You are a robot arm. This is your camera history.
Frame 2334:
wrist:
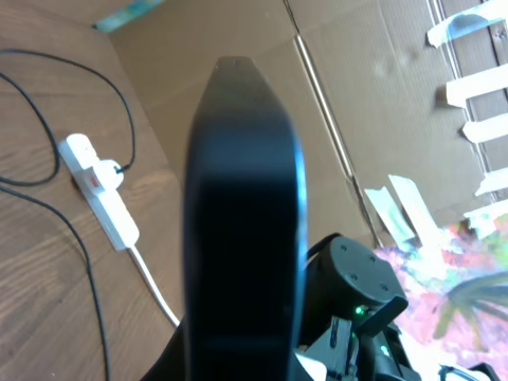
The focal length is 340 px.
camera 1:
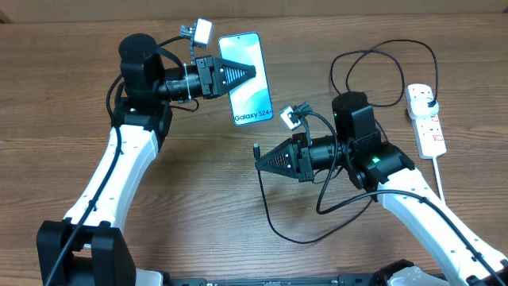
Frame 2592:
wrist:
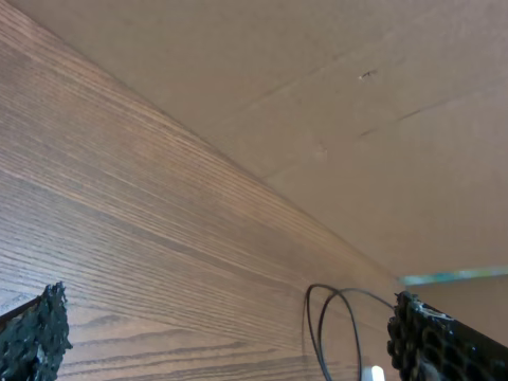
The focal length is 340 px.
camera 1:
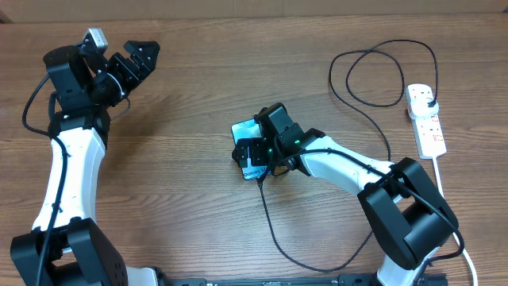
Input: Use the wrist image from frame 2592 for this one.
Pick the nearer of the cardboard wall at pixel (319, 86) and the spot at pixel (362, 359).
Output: the cardboard wall at pixel (319, 86)
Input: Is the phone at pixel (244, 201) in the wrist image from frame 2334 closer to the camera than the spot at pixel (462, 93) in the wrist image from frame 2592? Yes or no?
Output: yes
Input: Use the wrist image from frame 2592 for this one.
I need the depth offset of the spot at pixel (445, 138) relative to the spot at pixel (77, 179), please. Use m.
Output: 0.173 m
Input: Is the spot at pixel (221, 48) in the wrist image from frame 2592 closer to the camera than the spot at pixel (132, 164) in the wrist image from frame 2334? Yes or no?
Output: yes
